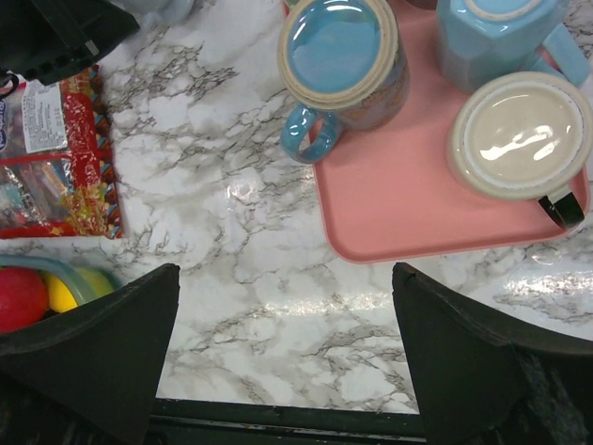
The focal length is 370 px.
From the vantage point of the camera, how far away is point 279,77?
382 mm

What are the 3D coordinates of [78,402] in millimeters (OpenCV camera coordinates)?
(-48, 40, 81)

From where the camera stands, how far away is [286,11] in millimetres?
370

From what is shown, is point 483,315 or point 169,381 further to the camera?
point 169,381

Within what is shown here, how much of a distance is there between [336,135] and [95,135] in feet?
1.02

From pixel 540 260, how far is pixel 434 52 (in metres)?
0.20

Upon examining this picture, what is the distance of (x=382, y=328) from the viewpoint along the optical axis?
1.216ft

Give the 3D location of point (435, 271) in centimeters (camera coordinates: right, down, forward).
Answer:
(13.1, 4.6, 34.6)

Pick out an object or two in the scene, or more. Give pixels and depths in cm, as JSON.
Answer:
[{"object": "blue mug", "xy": [339, 53], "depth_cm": 24.1}, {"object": "cream mug", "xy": [518, 137], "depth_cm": 23.6}]

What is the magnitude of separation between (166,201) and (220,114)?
127 millimetres

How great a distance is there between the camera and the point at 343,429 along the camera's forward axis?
399mm

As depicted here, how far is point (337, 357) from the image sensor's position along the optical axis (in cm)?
39.1

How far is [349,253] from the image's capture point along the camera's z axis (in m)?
0.37

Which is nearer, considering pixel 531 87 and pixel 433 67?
pixel 531 87

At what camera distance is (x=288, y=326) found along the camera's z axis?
409 mm

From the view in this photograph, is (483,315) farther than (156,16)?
No

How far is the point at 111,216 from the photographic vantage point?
467mm

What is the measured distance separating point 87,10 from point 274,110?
0.18 meters
